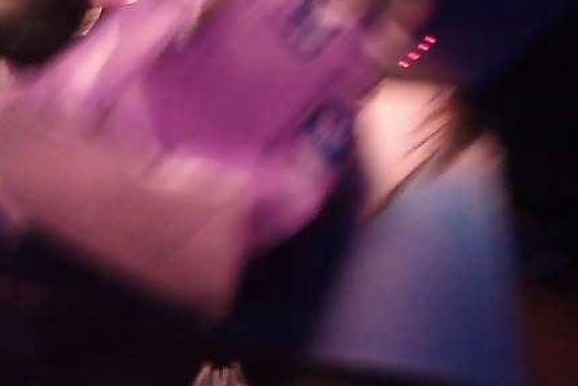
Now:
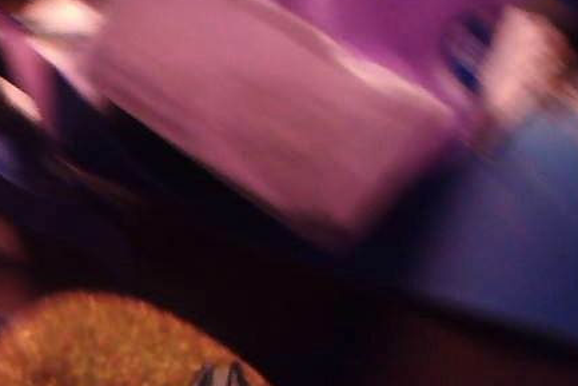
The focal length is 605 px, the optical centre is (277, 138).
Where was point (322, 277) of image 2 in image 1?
[220, 350]
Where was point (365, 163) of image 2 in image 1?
[207, 244]
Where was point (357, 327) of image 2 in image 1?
out of view
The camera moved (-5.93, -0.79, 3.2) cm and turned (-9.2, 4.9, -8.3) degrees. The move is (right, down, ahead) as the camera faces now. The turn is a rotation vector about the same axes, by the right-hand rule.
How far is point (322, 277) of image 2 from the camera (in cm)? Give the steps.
Same point in image 1: (220, 350)
Lens distortion: small
With the camera's turn undone = (220, 350) rotated by (9.2, -4.9, 8.3) degrees = (148, 235)
Parallax in x = 148 - 322 = -174 px
Pixels from centre = 148 - 277 = -129 px
Depth = (focal length × move right - pixels from centre × move ahead) / parallax = (605 × (-5.93) - (-129) × 3.2) / (-174) = (-3587.65 - (-412.8)) / (-174) = -3174.85 / (-174) = 18.2 cm
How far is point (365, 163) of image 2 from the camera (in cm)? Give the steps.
Same point in image 1: (207, 244)
Lens distortion: small
With the camera's turn undone = (207, 244) rotated by (9.2, -4.9, 8.3) degrees = (148, 132)
Parallax in x = 148 - 365 = -217 px
Pixels from centre = 148 - 277 = -129 px
Depth = (focal length × move right - pixels from centre × move ahead) / parallax = (605 × (-5.93) - (-129) × 3.2) / (-217) = (-3587.65 - (-412.8)) / (-217) = -3174.85 / (-217) = 14.6 cm
